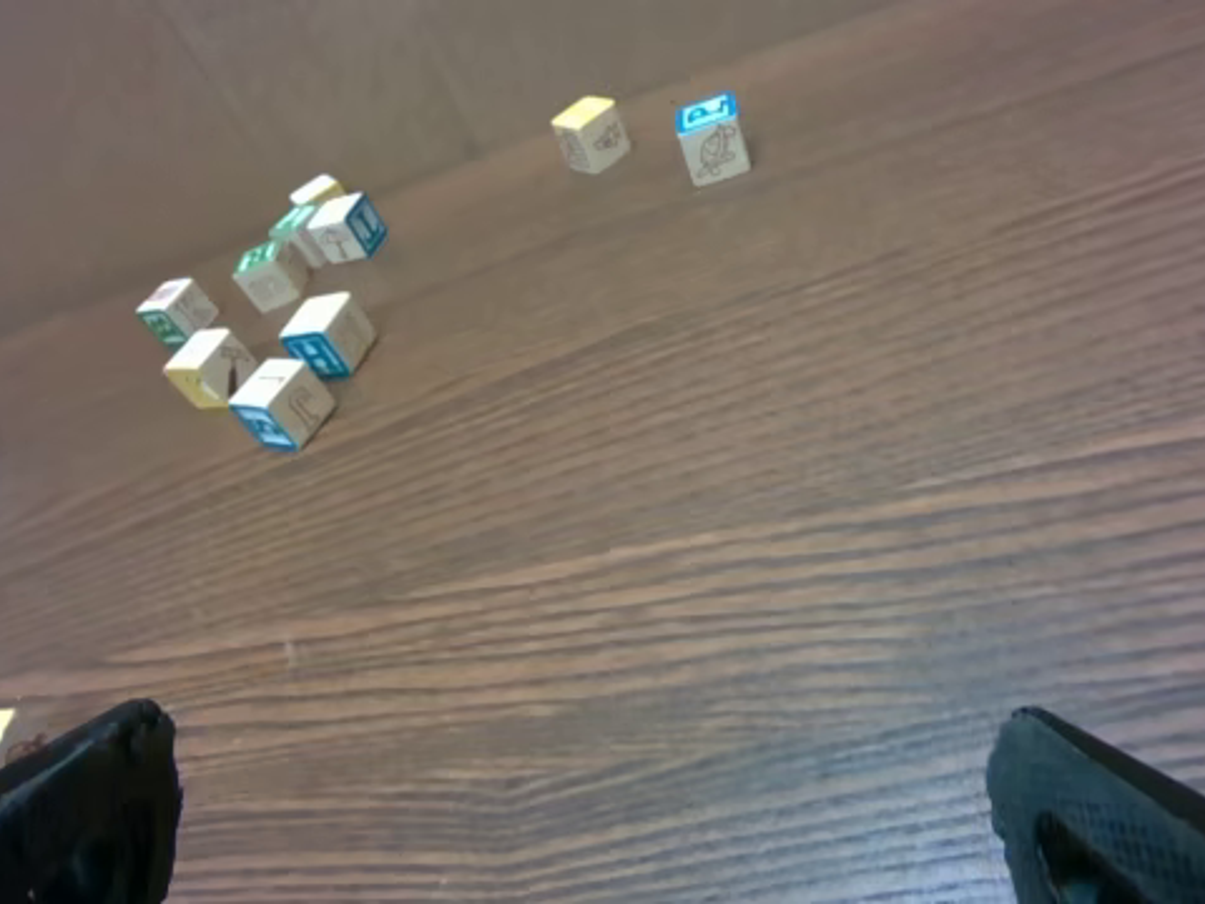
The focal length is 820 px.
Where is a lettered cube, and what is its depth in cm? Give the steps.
Location: (706, 121)
Endpoints: (702, 102), (724, 179)
Span in the image = √((724 − 702)² + (179 − 102)²) = 80 px
Physical span ≈ 3.8 cm
Depth = focal length × physical span ÷ span in the image = 820 × 3.8 ÷ 80 = 39.0 cm
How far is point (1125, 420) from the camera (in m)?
0.230
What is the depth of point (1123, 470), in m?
0.220
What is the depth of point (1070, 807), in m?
0.080
